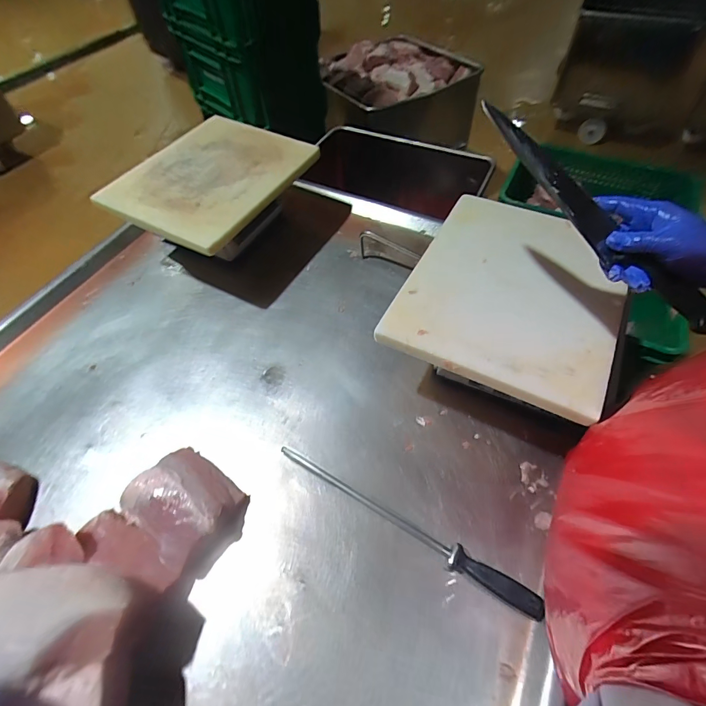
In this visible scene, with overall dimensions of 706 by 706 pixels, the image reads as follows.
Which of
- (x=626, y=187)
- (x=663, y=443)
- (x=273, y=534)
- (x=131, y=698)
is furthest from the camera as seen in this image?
(x=626, y=187)

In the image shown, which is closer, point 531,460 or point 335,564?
point 335,564

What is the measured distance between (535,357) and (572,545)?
0.243m

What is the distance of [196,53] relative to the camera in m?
1.301

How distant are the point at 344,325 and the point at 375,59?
1.604 metres

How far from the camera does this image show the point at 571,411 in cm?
46.1

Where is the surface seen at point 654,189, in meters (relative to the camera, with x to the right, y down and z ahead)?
(1.065, -0.578, 1.314)

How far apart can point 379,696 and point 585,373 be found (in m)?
0.480

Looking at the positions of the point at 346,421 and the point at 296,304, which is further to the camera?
the point at 296,304

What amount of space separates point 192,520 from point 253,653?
18.7 centimetres

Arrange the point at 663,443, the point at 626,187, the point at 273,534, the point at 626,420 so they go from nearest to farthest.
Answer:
1. the point at 663,443
2. the point at 626,420
3. the point at 273,534
4. the point at 626,187

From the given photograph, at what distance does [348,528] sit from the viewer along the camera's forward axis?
1.832ft

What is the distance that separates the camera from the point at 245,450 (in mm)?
620

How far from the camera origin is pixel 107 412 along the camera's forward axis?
674 mm

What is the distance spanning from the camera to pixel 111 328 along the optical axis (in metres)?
0.774

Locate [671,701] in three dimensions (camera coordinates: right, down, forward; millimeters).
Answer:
(144, 158, 168)

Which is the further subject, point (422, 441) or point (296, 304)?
point (296, 304)

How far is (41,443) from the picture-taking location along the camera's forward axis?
64.0 centimetres

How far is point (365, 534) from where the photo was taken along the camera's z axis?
1.808 feet

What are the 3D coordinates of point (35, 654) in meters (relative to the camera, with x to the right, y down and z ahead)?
(-0.313, 0.298, 0.367)

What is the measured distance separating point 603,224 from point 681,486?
1.008ft

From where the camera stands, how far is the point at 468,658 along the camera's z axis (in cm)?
48.3

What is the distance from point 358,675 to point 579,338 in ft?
1.735
